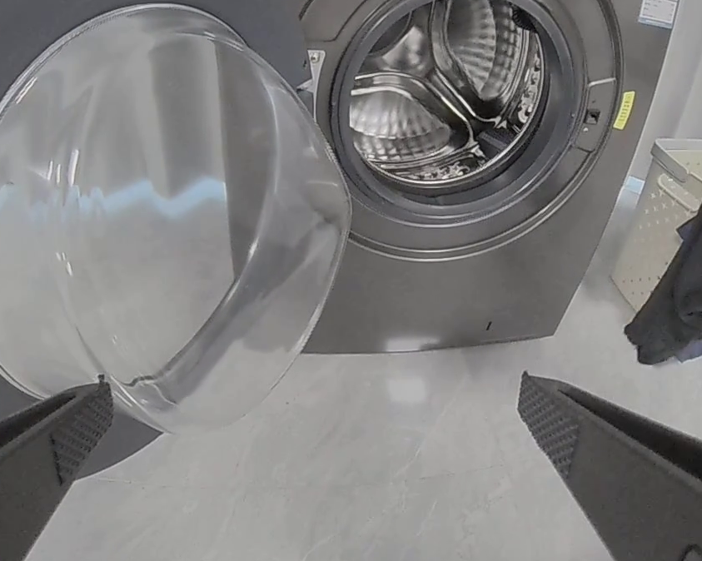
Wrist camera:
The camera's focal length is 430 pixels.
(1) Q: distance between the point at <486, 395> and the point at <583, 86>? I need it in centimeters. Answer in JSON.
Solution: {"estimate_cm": 53}
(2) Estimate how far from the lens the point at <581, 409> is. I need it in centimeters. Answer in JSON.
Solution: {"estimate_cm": 9}
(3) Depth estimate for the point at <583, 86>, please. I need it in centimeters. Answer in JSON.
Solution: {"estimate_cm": 50}
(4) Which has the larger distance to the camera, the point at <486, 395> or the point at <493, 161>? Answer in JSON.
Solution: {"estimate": "point at <486, 395>"}
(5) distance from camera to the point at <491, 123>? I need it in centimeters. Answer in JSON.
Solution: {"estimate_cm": 83}
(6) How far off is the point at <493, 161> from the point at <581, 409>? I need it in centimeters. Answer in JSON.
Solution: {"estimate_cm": 62}
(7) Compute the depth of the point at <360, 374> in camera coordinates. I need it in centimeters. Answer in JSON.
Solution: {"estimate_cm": 78}
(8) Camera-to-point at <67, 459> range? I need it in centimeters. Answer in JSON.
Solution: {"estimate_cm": 8}
